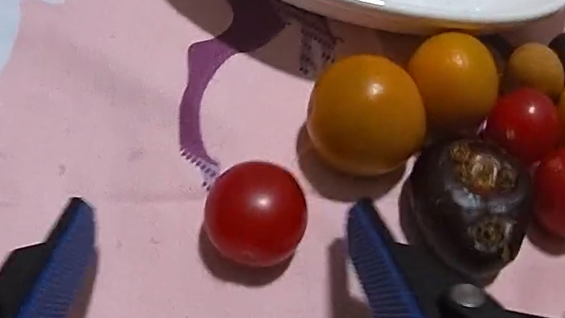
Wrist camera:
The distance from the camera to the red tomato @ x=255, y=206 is 0.114 m.
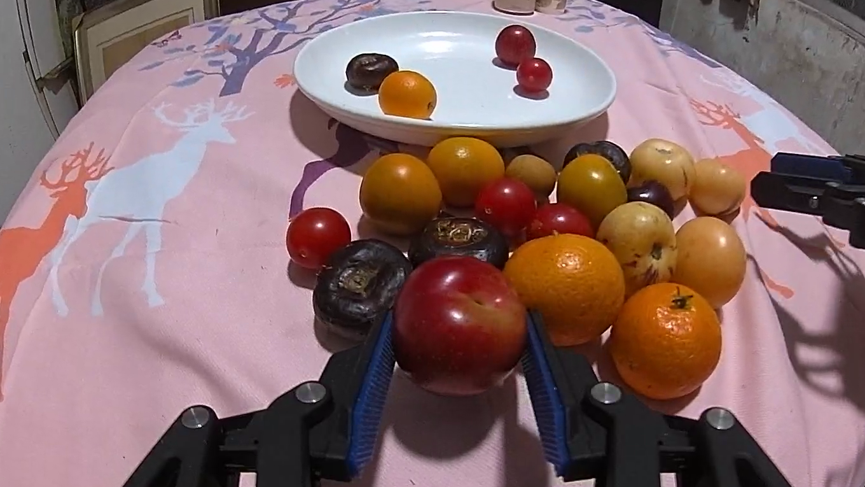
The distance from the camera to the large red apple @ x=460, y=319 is 0.096 m.
